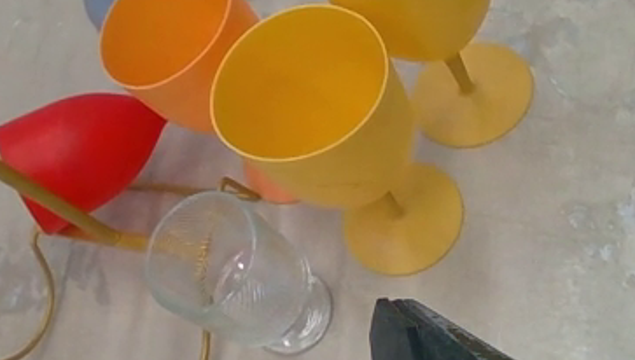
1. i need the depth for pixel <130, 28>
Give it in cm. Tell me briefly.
Roughly 41.4 cm.
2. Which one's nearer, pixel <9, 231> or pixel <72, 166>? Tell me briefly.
It's pixel <72, 166>.
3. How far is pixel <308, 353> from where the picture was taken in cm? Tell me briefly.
I'd estimate 45.9 cm.
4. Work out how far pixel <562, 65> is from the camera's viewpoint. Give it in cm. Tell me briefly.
I'd say 47.8 cm.
